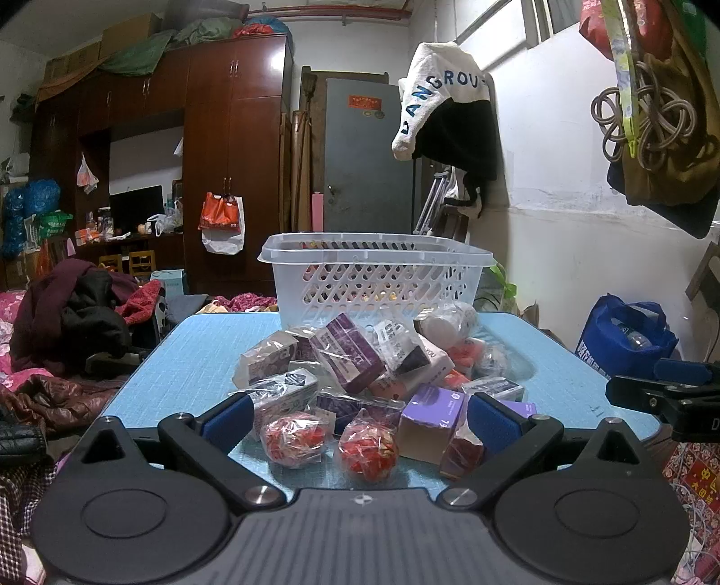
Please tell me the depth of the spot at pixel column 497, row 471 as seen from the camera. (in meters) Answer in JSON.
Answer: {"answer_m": 0.069}
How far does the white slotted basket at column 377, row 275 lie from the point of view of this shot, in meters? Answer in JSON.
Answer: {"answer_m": 0.371}
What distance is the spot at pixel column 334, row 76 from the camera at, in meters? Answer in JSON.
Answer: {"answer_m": 2.425}
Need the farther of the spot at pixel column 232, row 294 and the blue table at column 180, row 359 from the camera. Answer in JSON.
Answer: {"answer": "spot at pixel column 232, row 294"}
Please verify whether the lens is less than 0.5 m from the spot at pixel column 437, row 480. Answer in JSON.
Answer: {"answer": true}
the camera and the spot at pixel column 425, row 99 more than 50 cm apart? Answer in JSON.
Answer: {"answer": true}
